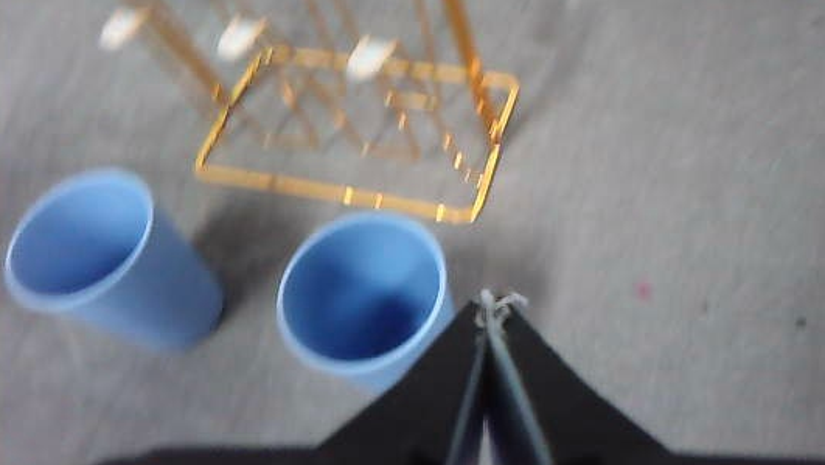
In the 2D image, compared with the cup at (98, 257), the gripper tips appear lower.
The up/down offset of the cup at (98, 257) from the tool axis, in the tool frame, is 13.0 centimetres down.
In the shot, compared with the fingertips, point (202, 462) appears lower.
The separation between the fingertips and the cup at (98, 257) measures 40.0 centimetres.
